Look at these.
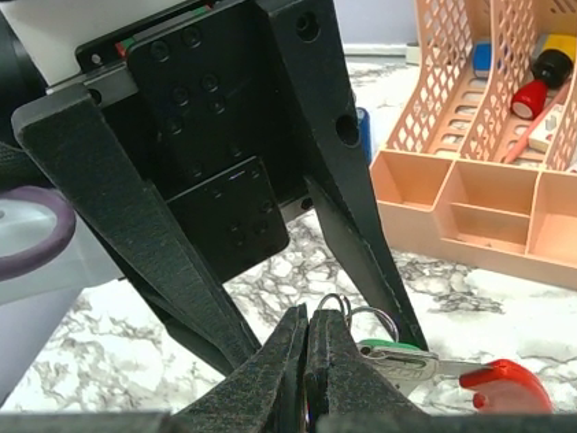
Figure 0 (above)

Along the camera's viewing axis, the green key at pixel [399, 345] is 17.3 cm out.
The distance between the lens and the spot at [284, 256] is 64.2 cm.
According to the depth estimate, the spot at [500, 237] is 51.1 cm from the camera.
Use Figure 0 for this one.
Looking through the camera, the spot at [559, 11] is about 60.4 cm away.
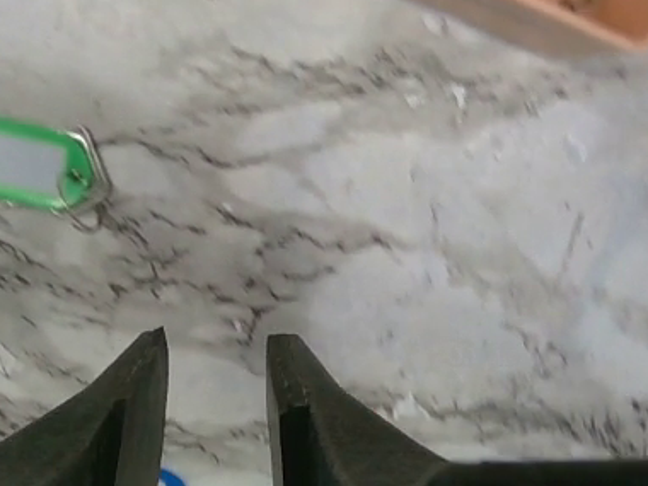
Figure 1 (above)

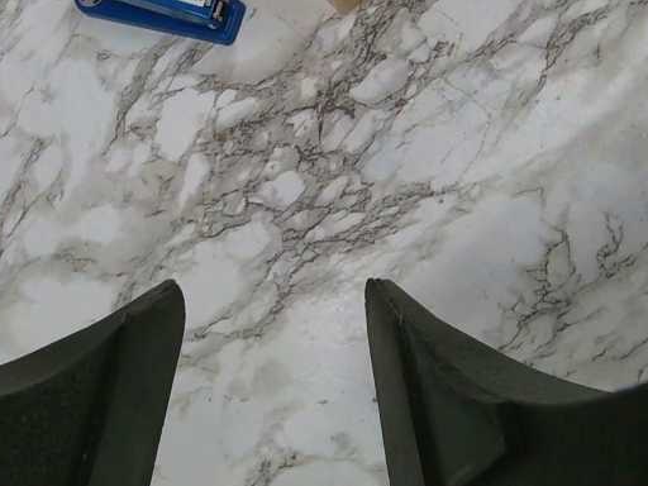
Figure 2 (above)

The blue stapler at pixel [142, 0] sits 32.2 cm from the camera.
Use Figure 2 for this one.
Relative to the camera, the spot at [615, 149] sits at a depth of 27.9 cm.
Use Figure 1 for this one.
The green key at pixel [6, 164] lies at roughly 17.9 cm from the camera.
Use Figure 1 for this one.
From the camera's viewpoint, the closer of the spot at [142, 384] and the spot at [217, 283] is the spot at [142, 384].
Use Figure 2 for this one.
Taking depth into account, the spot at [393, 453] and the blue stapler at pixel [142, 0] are 32.7 cm apart.
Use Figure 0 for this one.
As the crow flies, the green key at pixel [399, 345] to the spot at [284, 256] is 47.1 cm.
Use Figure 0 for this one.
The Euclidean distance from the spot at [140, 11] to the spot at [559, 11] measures 59.1 cm.
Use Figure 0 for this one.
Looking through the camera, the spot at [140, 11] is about 16.4 cm away.
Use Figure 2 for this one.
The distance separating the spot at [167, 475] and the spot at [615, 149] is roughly 35.0 cm.
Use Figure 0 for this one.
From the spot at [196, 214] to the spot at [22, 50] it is 9.1 cm.
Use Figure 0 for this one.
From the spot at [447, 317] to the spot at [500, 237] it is 9.4 cm.
